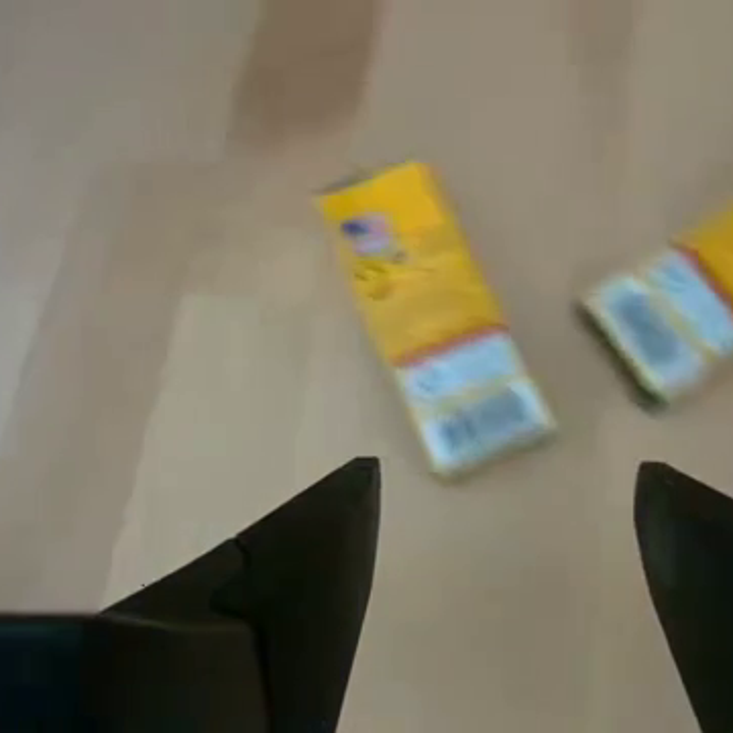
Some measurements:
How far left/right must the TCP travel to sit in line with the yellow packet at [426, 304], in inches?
left by 0.6 inches
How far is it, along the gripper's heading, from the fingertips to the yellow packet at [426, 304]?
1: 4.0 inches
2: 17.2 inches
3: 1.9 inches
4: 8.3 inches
1
